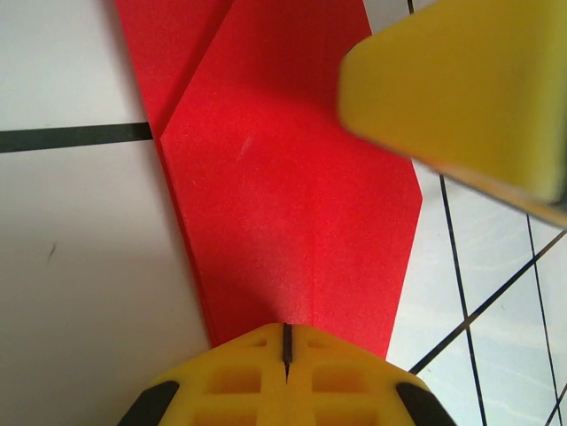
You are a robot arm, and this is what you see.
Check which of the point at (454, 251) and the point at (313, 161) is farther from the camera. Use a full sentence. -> Ranking the point at (454, 251) and the point at (313, 161) by depth, the farther comes out as the point at (454, 251).
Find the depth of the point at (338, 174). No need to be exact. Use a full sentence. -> Relative to the camera, the point at (338, 174) sits at a depth of 12 centimeters.
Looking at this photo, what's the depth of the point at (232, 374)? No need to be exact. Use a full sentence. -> From the lens, the point at (232, 374) is about 7 centimeters away.
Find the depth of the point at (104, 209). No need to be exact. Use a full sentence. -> The z-distance from the camera to the point at (104, 209) is 7 centimeters.
